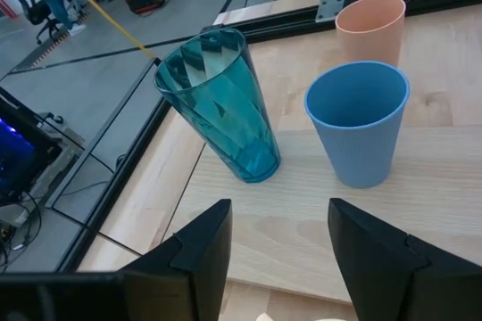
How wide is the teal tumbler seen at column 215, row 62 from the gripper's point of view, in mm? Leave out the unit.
74
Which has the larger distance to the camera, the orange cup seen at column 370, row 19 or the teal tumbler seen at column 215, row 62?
orange cup
